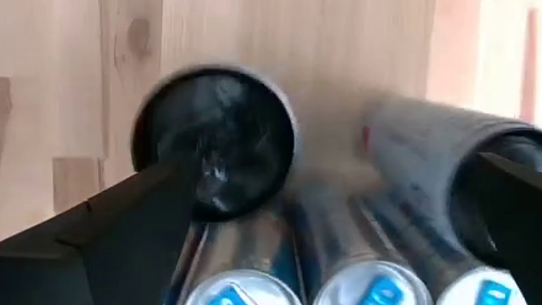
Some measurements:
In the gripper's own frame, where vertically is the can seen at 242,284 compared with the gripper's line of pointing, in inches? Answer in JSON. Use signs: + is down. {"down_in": 3}
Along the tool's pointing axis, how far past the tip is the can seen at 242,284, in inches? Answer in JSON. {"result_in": 1}
